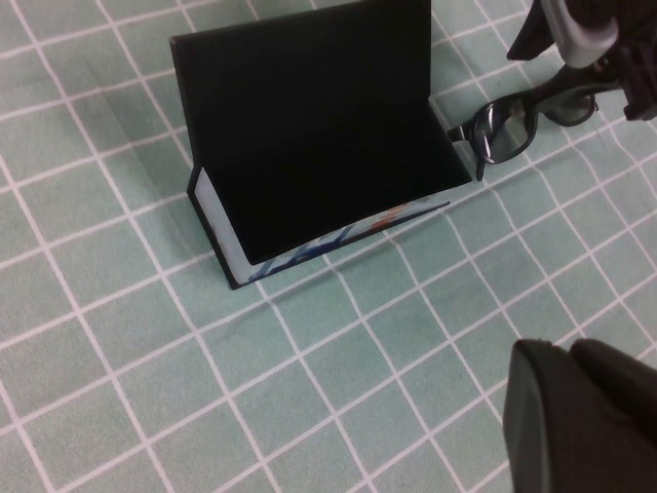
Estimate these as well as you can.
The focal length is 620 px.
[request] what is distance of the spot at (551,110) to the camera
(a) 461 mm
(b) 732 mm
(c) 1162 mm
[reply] a
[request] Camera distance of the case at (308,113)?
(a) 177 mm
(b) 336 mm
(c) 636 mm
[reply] b
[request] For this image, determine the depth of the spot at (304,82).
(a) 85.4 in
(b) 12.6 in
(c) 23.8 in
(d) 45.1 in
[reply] b
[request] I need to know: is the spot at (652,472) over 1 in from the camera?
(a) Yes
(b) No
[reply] a
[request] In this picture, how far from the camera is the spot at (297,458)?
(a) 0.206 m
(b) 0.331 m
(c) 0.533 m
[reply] b
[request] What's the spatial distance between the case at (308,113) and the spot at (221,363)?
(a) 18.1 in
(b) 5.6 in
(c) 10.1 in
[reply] b
